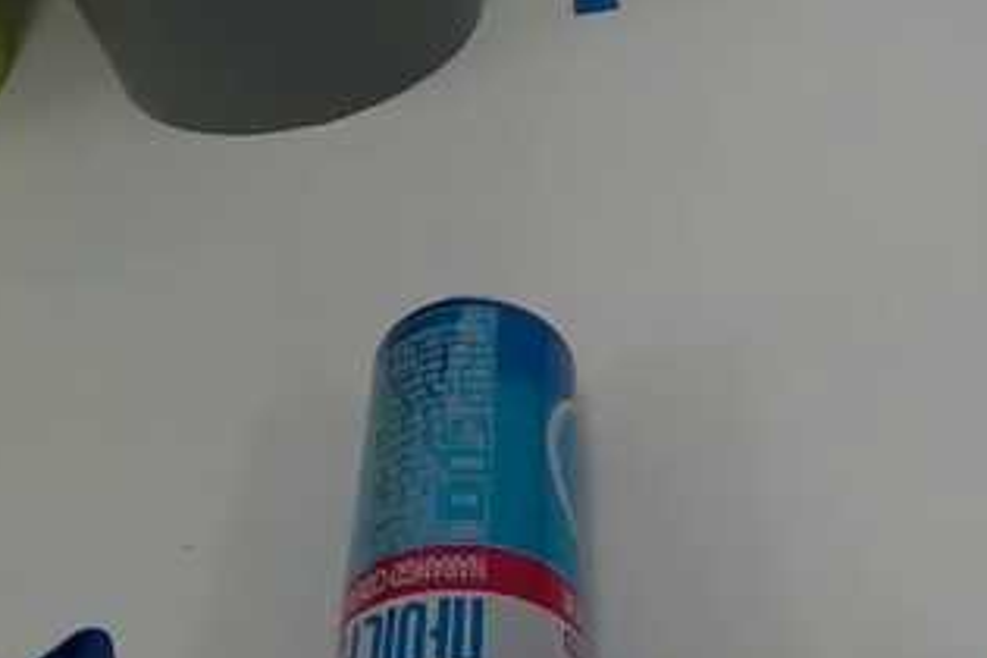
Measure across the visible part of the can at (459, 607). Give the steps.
Physical span ≈ 5.0 cm
Endpoints: (346, 594), (585, 622)
Span in the image = √((585 − 346)² + (622 − 594)²) = 241 px
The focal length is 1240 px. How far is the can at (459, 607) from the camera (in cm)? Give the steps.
Distance from the camera = focal length × physical span / span in the image = 1240 × 5.0 / 241 = 25.7 cm
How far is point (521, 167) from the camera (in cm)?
43.7
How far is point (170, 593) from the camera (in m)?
0.316
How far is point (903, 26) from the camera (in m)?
0.471
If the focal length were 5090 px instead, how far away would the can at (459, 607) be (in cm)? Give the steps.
Distance from the camera = focal length × physical span / span in the image = 5090 × 5.0 / 241 = 105.6 cm
